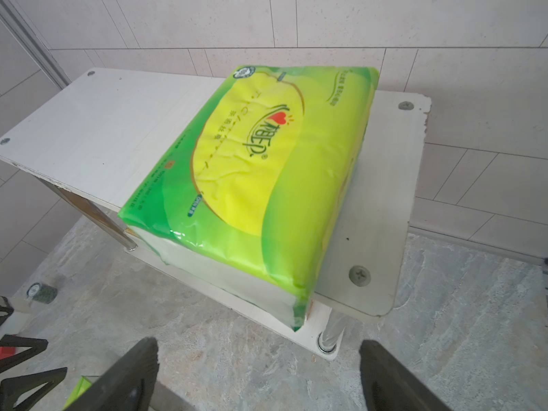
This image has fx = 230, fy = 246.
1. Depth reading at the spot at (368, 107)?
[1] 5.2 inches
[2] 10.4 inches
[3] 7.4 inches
[1]
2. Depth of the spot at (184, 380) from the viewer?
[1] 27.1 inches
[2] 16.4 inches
[2]
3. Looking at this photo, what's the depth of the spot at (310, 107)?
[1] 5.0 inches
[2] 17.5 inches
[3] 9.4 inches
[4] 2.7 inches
[1]
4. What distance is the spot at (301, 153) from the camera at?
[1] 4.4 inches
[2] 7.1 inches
[1]
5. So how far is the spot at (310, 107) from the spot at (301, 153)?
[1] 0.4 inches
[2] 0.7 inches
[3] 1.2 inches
[3]
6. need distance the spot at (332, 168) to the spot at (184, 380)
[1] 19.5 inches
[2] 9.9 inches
[1]
